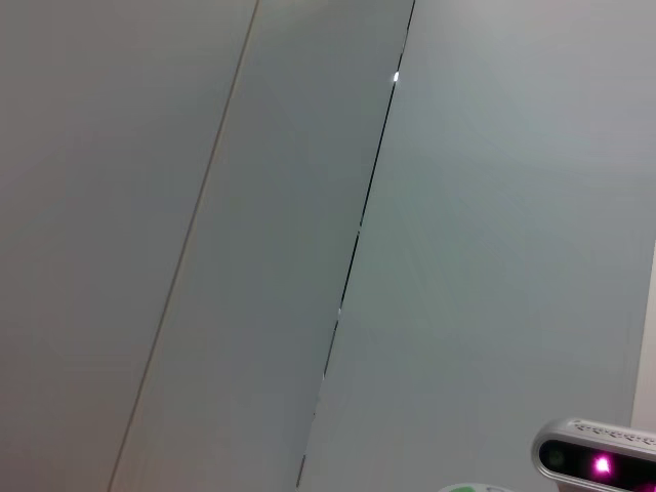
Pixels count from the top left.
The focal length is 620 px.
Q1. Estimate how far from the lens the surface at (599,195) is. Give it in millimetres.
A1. 844

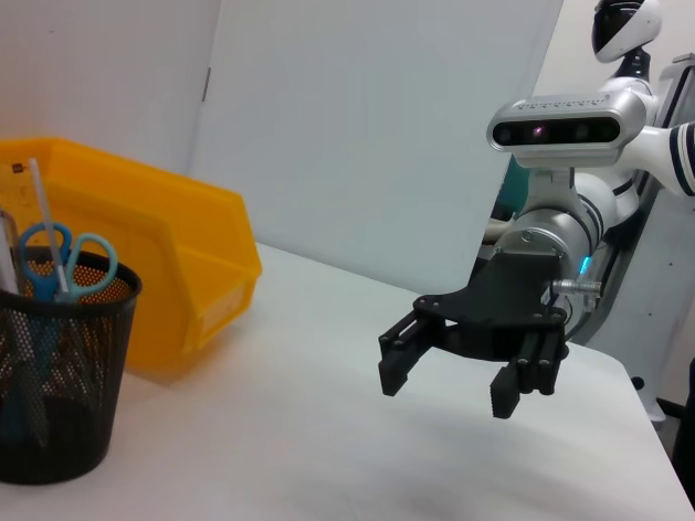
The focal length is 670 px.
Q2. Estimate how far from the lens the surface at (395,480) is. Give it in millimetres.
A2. 441

